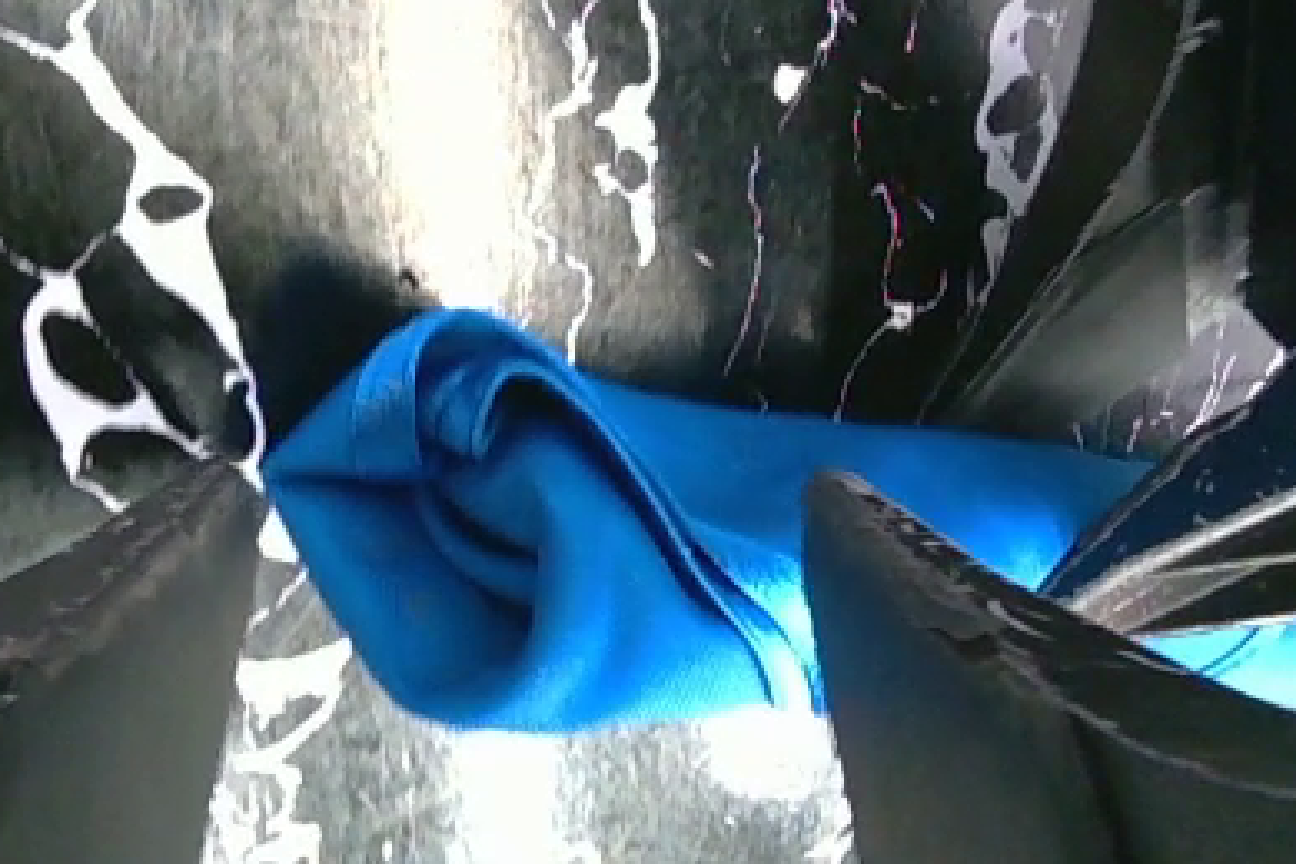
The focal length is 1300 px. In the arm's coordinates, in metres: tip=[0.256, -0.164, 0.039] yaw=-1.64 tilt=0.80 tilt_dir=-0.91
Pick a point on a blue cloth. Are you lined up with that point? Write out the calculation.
Blue cloth: at (543, 549)
Going straight down, the gripper lands at: (503, 477)
Offset right in the image ~ 0.001 m
Offset up in the image ~ -0.007 m
Image right, in the arm's axes = (cos(yaw), sin(yaw)) = (cos(-1.64), sin(-1.64)) = (-0.069, -0.998)
Image up, in the arm's axes = (-sin(yaw), cos(yaw)) = (0.998, -0.069)
Move = offset right * image right + offset up * image up = 0.001 * (-0.069, -0.998) + (-0.007) * (0.998, -0.069) = (-0.007, -0.001) m
New position = tip + move = (0.256, -0.164) + (-0.007, -0.001) = (0.249, -0.165) m
Length of the move = sqrt((-0.007)**2 + (-0.001)**2) = 0.007 m
Lined up (within 0.02 m)? 0.007 < 0.02, so yes
